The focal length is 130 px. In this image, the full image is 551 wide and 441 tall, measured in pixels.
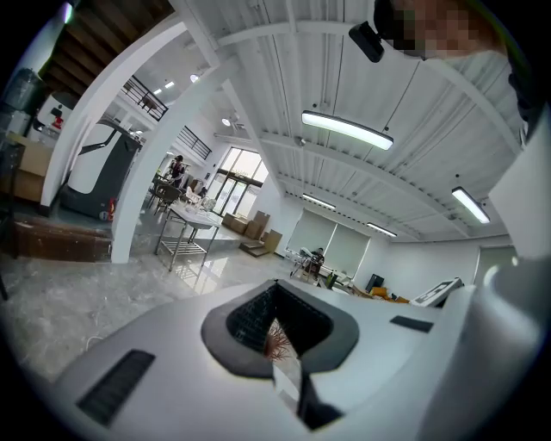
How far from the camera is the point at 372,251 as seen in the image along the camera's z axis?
4028mm

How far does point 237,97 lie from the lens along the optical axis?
1.503 m

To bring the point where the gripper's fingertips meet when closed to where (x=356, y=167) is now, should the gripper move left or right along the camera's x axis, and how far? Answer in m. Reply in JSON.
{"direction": "right", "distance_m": 1.431}

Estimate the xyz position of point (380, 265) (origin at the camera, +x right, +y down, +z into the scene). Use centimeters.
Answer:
(393.0, 182.2, 390.0)

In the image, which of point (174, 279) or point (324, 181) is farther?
point (324, 181)

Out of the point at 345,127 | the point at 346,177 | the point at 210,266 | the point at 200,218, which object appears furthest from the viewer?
the point at 346,177

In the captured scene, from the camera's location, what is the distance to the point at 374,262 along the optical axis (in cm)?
396.2

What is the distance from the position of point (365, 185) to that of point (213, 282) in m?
3.574

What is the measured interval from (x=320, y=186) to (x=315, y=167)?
0.961 m

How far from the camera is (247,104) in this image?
172.2 centimetres

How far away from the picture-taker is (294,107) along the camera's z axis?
1620 millimetres

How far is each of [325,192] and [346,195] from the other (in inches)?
25.36

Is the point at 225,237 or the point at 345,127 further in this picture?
the point at 225,237

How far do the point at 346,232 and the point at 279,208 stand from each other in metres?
2.577

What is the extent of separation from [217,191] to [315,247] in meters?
4.431

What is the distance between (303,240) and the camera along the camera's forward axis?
4551mm

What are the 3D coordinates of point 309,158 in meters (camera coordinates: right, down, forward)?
(0.803, -1.329, 2.785)

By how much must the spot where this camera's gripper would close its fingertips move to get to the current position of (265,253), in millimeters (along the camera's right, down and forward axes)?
(-338, 1329, 4659)

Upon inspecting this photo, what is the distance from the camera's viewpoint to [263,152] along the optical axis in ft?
9.520

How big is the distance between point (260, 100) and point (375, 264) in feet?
19.229

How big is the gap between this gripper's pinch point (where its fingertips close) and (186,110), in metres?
1.792

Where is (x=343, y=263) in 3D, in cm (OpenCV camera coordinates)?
(244.0, 167.9, 417.1)

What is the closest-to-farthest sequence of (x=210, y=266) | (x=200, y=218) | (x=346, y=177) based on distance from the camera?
(x=200, y=218), (x=210, y=266), (x=346, y=177)

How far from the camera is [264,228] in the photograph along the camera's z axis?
4.885 meters

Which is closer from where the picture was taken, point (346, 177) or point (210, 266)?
point (210, 266)

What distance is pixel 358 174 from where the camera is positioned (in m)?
2.422

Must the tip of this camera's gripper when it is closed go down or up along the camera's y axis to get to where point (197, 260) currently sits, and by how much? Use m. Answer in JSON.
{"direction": "down", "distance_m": 0.726}
